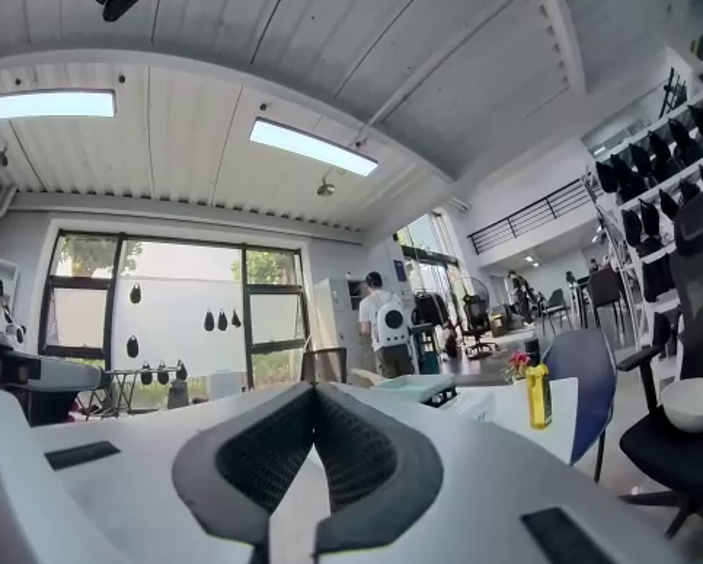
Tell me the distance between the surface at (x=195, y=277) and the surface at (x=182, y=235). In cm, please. 62 centimetres
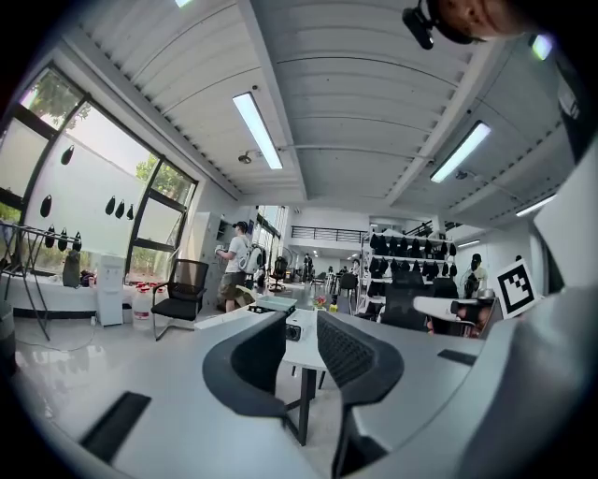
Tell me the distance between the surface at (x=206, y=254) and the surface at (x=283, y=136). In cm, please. 233 centimetres
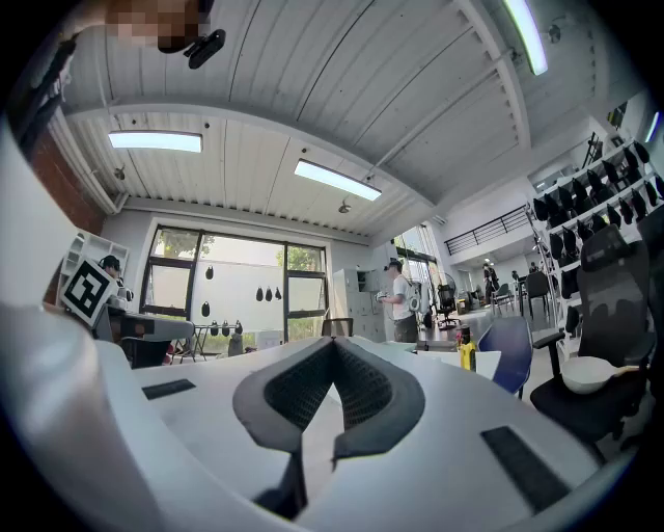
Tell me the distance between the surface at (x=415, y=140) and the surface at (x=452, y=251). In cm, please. 451 centimetres
